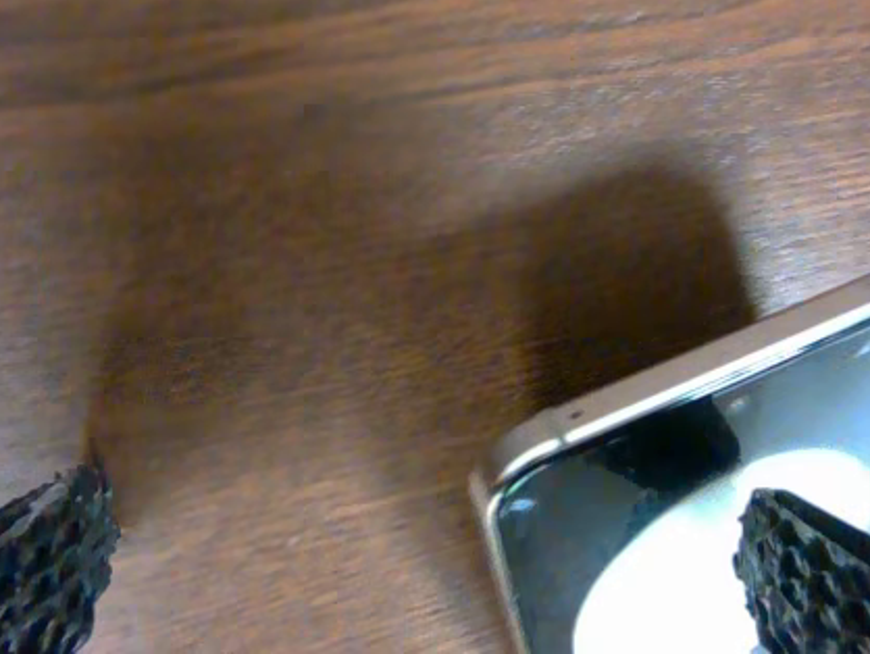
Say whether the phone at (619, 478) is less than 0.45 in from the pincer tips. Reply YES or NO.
NO

